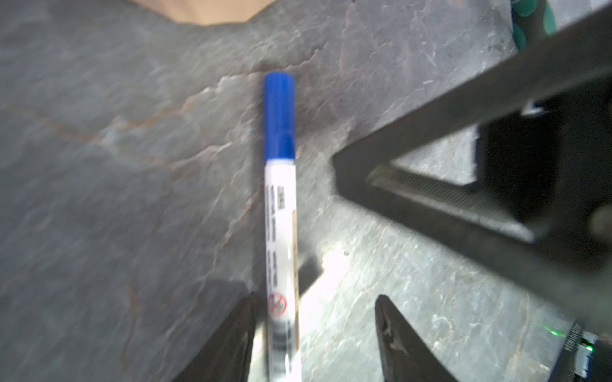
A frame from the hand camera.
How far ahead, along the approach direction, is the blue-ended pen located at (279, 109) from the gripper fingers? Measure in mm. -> Estimated 34 mm.
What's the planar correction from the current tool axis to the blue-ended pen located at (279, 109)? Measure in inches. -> It's 0.5 in left and 2.9 in up in the gripper's frame.
